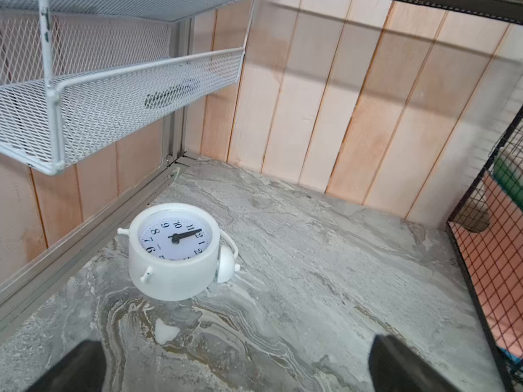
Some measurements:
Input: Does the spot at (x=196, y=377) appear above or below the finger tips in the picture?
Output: In the picture, the spot at (x=196, y=377) is below the finger tips.
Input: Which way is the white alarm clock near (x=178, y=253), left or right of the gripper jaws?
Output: Easy: left.
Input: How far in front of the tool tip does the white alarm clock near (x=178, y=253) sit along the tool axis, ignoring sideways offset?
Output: The white alarm clock near (x=178, y=253): 14.3 cm.
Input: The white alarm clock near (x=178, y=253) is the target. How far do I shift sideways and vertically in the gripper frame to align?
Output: You'd move 5.3 cm left and 7.9 cm down.
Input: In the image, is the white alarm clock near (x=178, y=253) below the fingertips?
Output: No.
